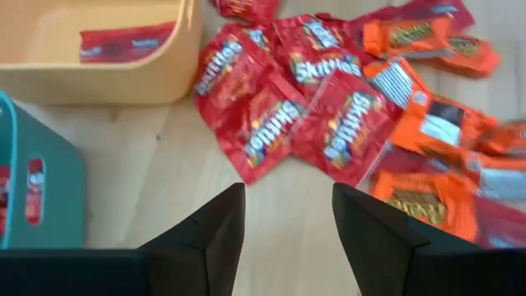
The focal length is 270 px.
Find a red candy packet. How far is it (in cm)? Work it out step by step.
Location: (343, 130)
Endpoints: (319, 168), (371, 87)
Size in the image = sqrt((371 - 319)^2 + (168 - 87)^2) = 96 px
Actual size ≈ 8.0 cm
Distance = focal length * actual size / size in the image = 270 * 8.0 / 96 = 22.5 cm
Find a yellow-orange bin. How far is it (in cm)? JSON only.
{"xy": [46, 77], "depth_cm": 18.9}
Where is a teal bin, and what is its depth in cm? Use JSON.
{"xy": [31, 142], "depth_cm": 17.3}
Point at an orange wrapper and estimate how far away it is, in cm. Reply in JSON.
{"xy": [433, 196], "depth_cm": 19.5}
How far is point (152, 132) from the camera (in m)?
0.244
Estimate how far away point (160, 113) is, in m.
0.249
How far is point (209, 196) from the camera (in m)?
0.223
